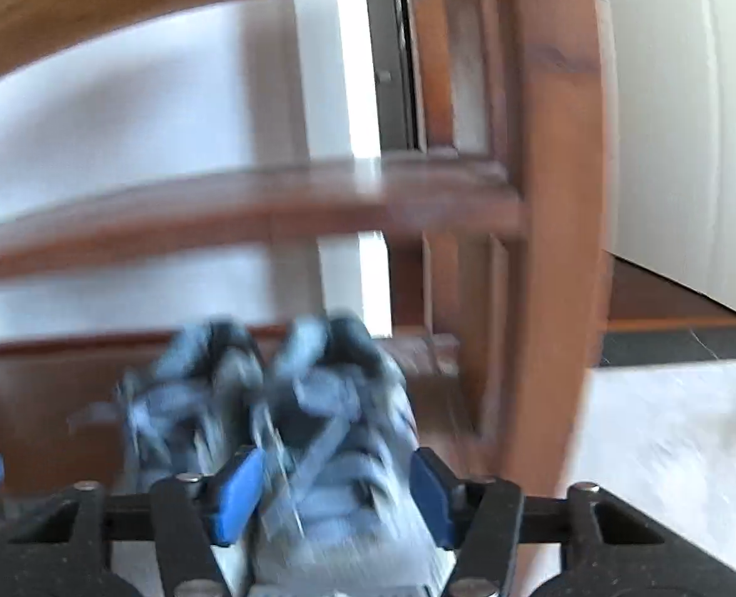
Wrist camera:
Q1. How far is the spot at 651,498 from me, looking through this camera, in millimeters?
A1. The camera is 367 millimeters from the spot at 651,498.

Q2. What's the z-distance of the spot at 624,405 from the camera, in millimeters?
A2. Estimated at 516 millimeters.

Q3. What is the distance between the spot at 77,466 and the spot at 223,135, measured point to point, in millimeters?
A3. About 376 millimeters apart.

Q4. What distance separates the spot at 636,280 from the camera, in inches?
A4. Roughly 36.5 inches.

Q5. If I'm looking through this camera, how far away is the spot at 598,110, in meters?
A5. That's 0.134 meters.

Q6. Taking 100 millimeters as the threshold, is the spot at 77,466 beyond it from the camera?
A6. yes

